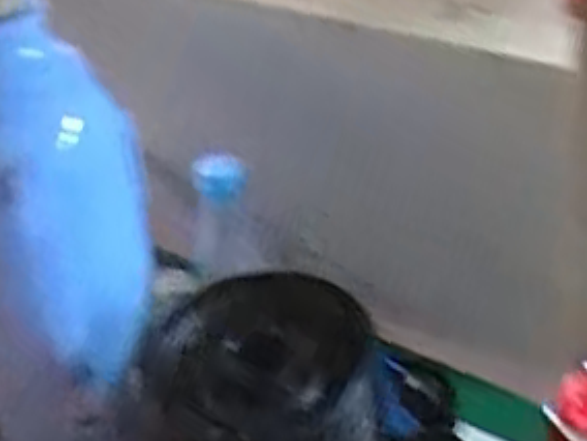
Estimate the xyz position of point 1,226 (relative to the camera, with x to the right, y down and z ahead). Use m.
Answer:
(-0.180, 0.004, 0.758)

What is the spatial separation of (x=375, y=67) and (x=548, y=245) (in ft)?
0.63

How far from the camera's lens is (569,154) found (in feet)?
2.28

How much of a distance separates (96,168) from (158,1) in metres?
0.35

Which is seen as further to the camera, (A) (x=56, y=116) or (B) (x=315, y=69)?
(B) (x=315, y=69)

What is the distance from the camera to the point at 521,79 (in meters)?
0.71

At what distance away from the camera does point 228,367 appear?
2.278ft

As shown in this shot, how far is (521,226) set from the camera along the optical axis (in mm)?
765

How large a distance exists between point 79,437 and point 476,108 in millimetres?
350

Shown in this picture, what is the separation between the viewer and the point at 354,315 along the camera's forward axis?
719mm

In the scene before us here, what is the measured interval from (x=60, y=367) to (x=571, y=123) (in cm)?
37.5

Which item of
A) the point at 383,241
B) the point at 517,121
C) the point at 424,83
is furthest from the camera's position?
the point at 383,241

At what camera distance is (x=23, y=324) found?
0.80 m

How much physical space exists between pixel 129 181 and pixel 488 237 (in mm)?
244

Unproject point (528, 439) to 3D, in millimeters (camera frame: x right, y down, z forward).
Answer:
(168, 158, 834)

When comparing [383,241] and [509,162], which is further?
[383,241]

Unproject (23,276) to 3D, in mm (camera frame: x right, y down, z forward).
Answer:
(-170, 35, 775)

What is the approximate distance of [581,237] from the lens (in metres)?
0.72

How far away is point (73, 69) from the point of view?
2.493 feet

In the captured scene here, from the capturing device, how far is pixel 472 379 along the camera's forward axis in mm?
861

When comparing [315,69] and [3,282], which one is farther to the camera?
[315,69]

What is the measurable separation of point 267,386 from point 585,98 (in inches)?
9.66

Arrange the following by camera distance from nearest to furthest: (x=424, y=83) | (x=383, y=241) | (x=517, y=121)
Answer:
1. (x=517, y=121)
2. (x=424, y=83)
3. (x=383, y=241)
